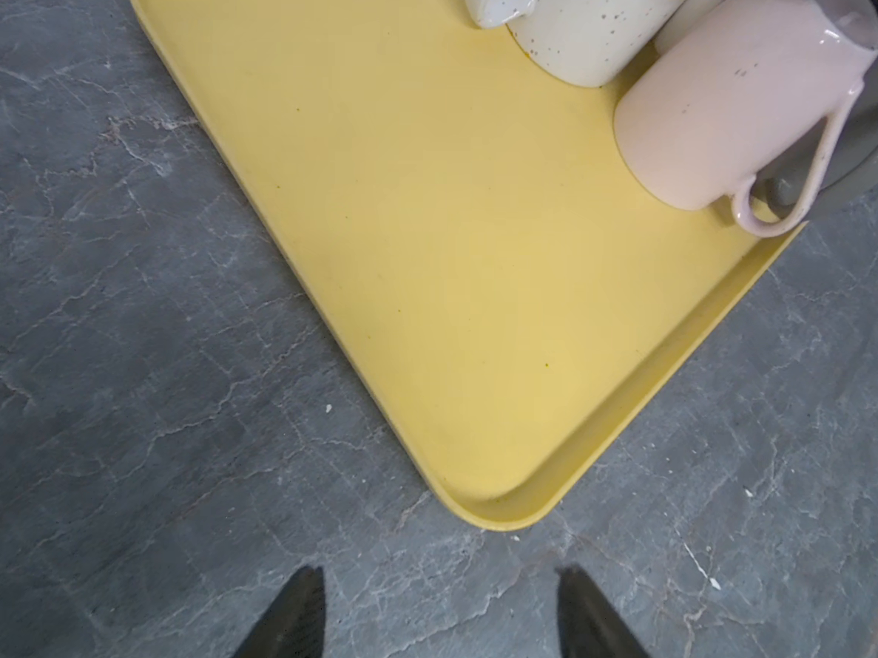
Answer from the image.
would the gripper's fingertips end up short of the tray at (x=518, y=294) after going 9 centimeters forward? Yes.
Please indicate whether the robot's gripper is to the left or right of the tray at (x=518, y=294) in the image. Left.
